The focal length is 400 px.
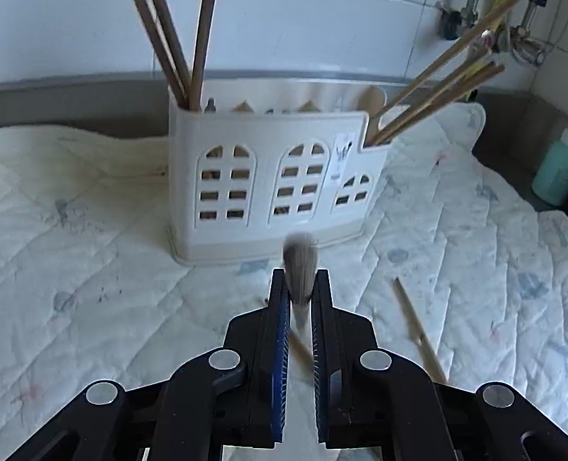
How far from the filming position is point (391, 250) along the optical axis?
0.393 m

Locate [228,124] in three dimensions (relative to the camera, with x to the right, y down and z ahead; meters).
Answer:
(-0.038, -0.071, 0.262)

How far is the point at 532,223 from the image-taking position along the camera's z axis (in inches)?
18.10

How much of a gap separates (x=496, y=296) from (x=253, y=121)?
0.950ft

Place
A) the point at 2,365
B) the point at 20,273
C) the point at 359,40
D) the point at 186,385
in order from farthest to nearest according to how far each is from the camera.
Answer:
the point at 359,40 → the point at 20,273 → the point at 2,365 → the point at 186,385

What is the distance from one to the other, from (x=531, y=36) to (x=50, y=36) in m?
0.717

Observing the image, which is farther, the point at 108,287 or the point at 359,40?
the point at 359,40

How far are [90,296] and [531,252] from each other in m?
0.467

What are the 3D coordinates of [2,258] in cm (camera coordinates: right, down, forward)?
(-25.2, 3.4, 29.1)

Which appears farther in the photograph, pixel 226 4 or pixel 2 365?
pixel 226 4

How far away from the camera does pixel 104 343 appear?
261 millimetres

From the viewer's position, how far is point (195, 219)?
12.29 inches

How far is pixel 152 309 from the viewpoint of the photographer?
0.293 m

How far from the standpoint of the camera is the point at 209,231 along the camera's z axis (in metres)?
0.323

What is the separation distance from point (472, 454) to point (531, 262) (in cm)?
41.8

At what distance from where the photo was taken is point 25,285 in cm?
27.9

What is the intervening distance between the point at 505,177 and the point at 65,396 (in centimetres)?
65.3

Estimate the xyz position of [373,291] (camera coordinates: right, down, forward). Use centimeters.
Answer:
(7.9, 5.5, 34.7)

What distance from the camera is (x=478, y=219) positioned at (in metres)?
0.459

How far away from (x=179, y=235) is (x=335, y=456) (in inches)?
8.23

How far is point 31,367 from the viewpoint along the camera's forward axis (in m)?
0.229

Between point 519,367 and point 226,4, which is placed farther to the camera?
point 226,4

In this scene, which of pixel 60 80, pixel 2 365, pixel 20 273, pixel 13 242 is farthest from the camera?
pixel 60 80
